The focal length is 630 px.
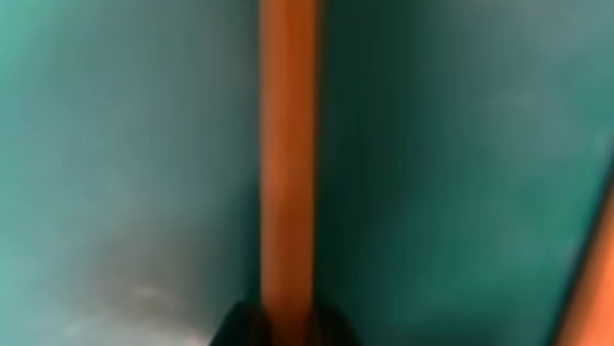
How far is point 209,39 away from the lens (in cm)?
8.8

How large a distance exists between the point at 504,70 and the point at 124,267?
0.064 metres

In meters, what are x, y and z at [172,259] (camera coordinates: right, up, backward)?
(-0.021, -0.013, -0.098)

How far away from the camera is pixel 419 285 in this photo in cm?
9.8

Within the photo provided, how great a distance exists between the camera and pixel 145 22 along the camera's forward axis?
8.7 centimetres

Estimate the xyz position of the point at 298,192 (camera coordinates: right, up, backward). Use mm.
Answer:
(-1, -3, -91)

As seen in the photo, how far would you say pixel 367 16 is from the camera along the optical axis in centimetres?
8.5

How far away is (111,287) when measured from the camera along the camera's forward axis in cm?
10.0

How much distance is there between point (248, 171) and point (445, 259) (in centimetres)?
3.3

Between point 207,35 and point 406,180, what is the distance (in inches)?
1.40

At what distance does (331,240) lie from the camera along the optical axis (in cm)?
9.6

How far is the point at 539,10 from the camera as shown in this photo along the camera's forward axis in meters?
0.084

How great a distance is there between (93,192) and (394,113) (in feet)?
0.155

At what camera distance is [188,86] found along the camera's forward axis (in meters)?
0.090

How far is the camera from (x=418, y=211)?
0.310 ft

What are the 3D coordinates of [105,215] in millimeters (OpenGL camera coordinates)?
(-31, -6, -97)

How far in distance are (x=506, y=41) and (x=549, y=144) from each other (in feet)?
0.053

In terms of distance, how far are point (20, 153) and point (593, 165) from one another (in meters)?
0.085
